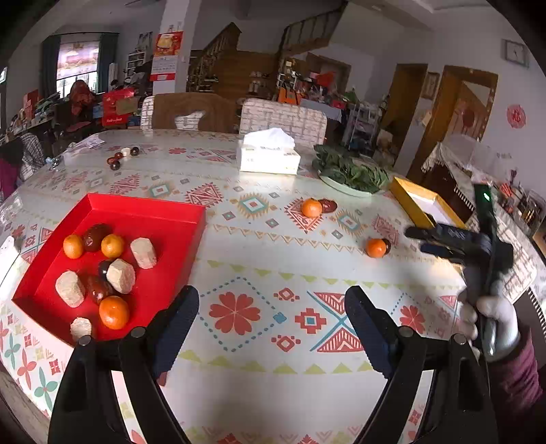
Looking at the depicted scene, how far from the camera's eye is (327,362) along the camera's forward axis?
0.183m

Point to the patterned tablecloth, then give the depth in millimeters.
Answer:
(259,246), 298 millimeters

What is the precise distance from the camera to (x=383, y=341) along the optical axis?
2.55 inches

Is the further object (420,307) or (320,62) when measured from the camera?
(320,62)

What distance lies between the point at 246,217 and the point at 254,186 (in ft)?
0.351

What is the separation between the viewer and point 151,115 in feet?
2.567

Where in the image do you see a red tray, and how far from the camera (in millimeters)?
(143, 212), 286 millimeters

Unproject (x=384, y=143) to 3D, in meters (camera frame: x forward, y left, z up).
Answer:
(3.173, -2.018, 1.557)

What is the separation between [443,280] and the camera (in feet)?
1.007

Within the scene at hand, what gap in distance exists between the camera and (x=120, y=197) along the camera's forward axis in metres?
0.267

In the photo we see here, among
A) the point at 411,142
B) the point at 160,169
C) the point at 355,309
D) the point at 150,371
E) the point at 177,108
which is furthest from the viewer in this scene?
the point at 411,142

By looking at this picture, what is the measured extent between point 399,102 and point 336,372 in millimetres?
4184

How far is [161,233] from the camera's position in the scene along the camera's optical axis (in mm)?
274

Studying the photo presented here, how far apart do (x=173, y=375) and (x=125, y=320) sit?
0.232ft

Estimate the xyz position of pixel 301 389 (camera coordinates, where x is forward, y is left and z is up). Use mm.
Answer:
(158, -28, -153)

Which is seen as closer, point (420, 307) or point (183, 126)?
point (420, 307)

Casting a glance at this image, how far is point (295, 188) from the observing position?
0.451 m

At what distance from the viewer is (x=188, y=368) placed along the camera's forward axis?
0.155m

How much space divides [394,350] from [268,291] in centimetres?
19.2
